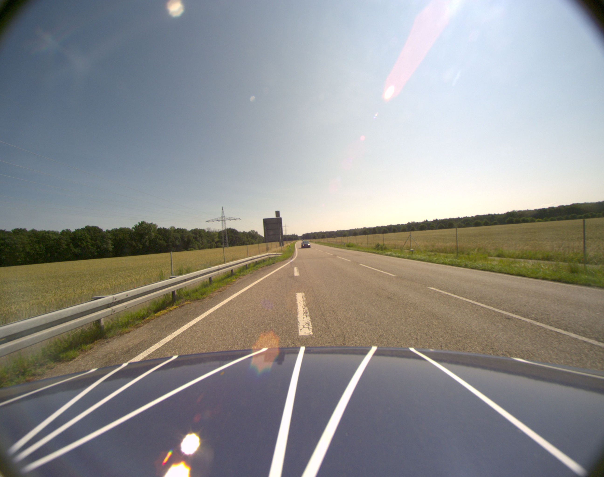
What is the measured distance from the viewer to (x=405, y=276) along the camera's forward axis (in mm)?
9809

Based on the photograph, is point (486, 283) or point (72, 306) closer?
point (486, 283)

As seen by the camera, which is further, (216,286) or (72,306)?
(72,306)

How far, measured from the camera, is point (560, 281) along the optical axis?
7.51m

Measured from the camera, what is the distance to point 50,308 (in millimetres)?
9024

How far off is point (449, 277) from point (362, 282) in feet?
12.5

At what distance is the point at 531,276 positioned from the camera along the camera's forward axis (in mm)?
7683

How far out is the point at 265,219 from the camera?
97.4 ft

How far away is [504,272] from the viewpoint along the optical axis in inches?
343

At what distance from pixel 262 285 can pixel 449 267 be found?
9.84 metres

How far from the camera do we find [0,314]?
7.71 meters

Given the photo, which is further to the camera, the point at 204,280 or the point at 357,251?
the point at 357,251

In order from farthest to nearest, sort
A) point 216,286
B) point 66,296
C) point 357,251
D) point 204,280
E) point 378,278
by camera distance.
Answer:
point 357,251, point 66,296, point 378,278, point 216,286, point 204,280

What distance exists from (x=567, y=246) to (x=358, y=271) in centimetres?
1689

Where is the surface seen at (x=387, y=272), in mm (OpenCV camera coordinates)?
(4516, 1677, 11324)

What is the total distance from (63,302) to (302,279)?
423 inches

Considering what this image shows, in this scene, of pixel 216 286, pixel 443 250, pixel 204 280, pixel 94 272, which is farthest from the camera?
pixel 94 272

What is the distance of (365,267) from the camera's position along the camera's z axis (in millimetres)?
13716

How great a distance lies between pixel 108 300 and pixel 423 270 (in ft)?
56.4

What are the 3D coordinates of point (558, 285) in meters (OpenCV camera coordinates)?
(7.96, 1.39, 6.61)

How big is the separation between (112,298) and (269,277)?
9240 mm

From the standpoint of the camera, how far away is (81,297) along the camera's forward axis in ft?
34.0

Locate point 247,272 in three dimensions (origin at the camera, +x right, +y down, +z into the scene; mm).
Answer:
(-2907, 1658, 10974)
